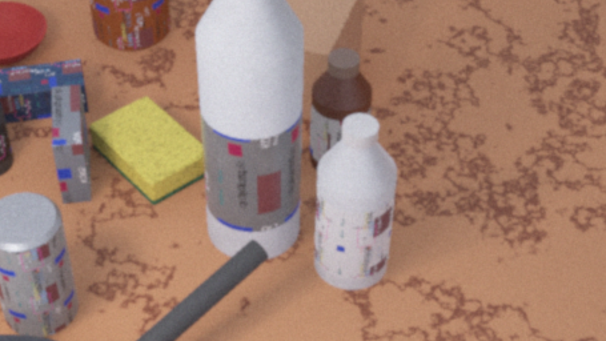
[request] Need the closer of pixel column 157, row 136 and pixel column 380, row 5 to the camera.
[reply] pixel column 157, row 136
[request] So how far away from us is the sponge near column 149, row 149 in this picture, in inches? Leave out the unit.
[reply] 44.1
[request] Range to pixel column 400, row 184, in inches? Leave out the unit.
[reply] 44.8
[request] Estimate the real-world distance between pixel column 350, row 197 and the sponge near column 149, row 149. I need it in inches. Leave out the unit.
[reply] 10.1
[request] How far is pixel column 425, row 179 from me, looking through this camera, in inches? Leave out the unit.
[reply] 45.0
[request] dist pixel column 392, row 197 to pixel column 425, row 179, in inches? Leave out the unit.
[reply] 6.7
